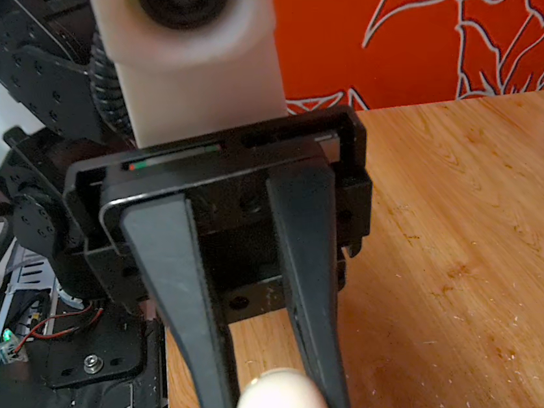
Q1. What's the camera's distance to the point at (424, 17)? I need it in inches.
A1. 26.7 inches.

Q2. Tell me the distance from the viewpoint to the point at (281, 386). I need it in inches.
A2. 3.7 inches.

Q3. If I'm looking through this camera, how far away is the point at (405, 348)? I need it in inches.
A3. 13.7 inches.

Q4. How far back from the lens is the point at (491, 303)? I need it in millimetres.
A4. 383 millimetres.

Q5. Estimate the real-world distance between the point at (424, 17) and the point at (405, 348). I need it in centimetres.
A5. 51.3 centimetres.

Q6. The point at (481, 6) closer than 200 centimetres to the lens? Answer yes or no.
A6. Yes.

